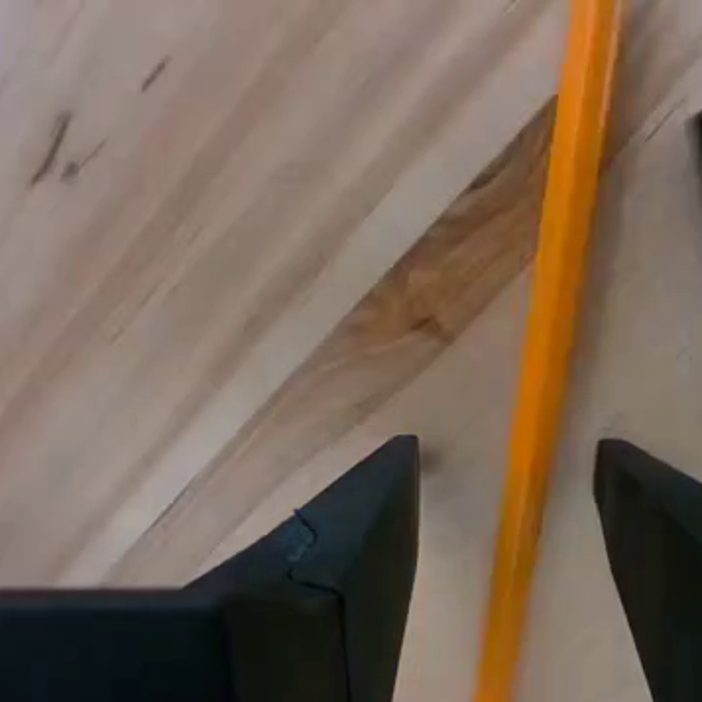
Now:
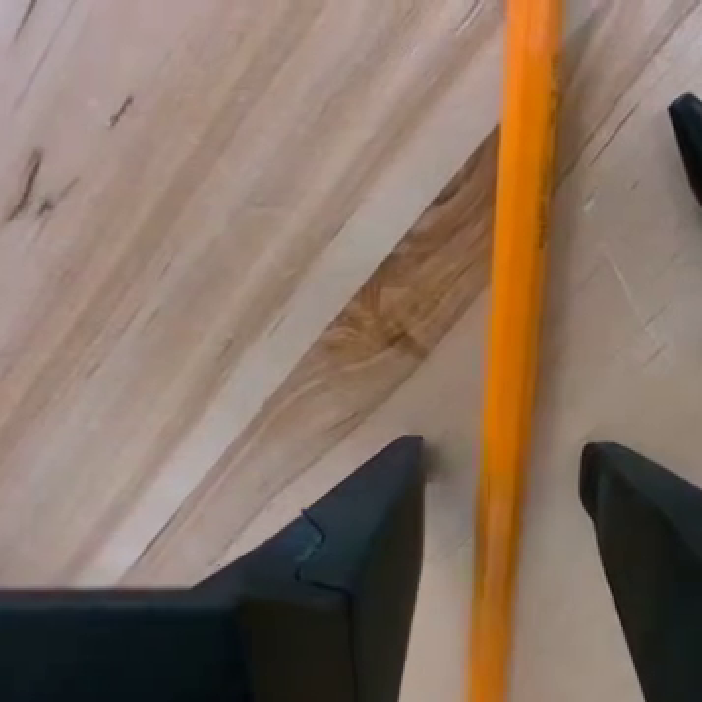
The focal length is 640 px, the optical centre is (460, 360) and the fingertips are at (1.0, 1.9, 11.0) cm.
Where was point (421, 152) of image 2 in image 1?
[459, 135]
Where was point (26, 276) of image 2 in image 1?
[50, 238]
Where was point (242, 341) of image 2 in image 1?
[267, 316]
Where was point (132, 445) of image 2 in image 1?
[152, 411]
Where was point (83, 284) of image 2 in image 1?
[108, 249]
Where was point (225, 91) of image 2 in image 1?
[261, 61]
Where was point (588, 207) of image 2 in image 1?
[629, 202]
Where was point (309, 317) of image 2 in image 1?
[336, 297]
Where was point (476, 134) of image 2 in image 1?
[517, 118]
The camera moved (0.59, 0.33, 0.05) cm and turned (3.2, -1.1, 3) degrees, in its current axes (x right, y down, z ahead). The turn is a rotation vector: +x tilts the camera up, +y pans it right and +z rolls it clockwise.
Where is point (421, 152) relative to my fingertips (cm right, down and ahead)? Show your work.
In image 1: (459, 135)
Lens distortion: small
Corrected for the turn = (459, 135) rotated by (-3.2, 1.1, -3) degrees = (461, 174)
Parallax in x = 461 − 421 = 40 px
Pixels from centre = 461 − 460 = 1 px
Depth = (focal length × move right − pixels from centre × move ahead) ÷ parallax = (640 × 0.59 − 1 × 0.05) ÷ 40 = (377.6 − 0.05) ÷ 40 = 377.55 ÷ 40 = 9.4 cm
Right of the camera = (x − centre x) × depth ÷ focal length = (421 − 460) × 9.4 ÷ 640 = -0.6 cm
Down from the camera = (y − centre y) × depth ÷ focal length = (152 − 360) × 9.4 ÷ 640 = -3.1 cm
Offset = (right, down, depth) − fingertips = (-0.6, -3.1, 9.4) − (1.0, 1.9, 11.0) = (-1.6, -5.0, -1.6) cm
If I closed now, would that point be between the fingertips? no
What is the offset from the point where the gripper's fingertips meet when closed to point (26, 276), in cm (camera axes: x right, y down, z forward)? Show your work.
In image 1: (50, 238)
Lens distortion: small
Corrected for the turn = (50, 238) rotated by (-3.2, 1.1, -3) degrees = (66, 297)
Parallax in x = 66 − 26 = 40 px
Pixels from centre = 66 − 460 = -394 px
Depth = (focal length × move right − pixels from centre × move ahead) ÷ parallax = (640 × 0.59 − (-394) × 0.05) ÷ 40 = (377.6 − (-19.7)) ÷ 40 = 397.3 ÷ 40 = 9.9 cm
Right of the camera = (x − centre x) × depth ÷ focal length = (26 − 460) × 9.9 ÷ 640 = -6.7 cm
Down from the camera = (y − centre y) × depth ÷ focal length = (276 − 360) × 9.9 ÷ 640 = -1.3 cm
Offset = (right, down, depth) − fingertips = (-6.7, -1.3, 9.9) − (1.0, 1.9, 11.0) = (-7.7, -3.2, -1.1) cm
If I closed now, would that point be between the fingertips? no
